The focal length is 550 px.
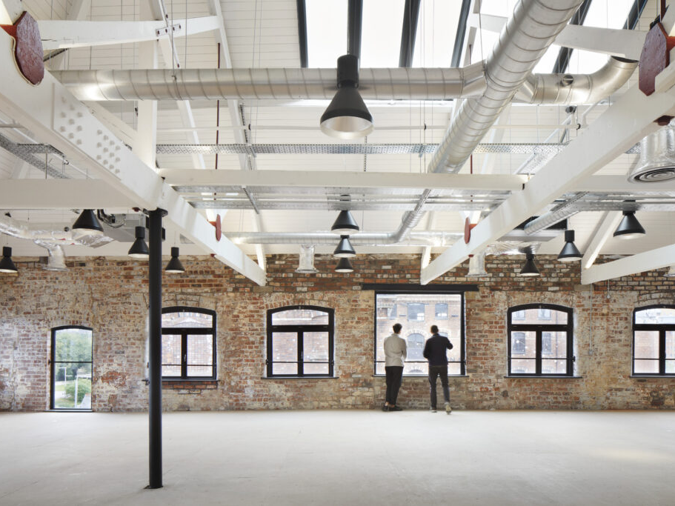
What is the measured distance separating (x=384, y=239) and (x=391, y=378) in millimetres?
2782

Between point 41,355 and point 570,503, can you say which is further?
point 41,355

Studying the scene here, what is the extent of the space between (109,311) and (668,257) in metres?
9.63

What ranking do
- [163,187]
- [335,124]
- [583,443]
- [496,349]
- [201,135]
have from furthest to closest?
[496,349] > [201,135] > [583,443] > [163,187] > [335,124]

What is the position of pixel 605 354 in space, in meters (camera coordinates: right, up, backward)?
(5.22, -1.97, -10.68)

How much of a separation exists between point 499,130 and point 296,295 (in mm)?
5328

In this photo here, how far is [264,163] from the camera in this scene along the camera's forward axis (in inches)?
366

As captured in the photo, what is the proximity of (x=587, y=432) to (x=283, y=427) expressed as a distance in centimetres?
461

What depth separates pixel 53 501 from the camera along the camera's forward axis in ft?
16.4

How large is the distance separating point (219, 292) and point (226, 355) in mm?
1237

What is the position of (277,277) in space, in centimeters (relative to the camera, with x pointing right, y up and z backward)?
(-118, -48, -1093)

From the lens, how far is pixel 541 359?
35.7 feet

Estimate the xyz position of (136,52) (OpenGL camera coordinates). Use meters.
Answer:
(-2.88, 2.87, -7.98)

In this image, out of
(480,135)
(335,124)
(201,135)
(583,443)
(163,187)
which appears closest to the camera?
(335,124)

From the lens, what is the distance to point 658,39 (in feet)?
8.94

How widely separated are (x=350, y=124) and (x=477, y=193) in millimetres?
2715

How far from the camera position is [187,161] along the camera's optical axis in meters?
9.39

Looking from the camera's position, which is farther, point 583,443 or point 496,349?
point 496,349

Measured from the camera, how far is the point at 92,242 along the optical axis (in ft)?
28.2

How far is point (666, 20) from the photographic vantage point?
2721 mm

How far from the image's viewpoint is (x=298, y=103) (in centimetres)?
763

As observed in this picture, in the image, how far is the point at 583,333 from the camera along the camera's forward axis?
35.2 ft

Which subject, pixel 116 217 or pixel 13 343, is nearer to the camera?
pixel 116 217
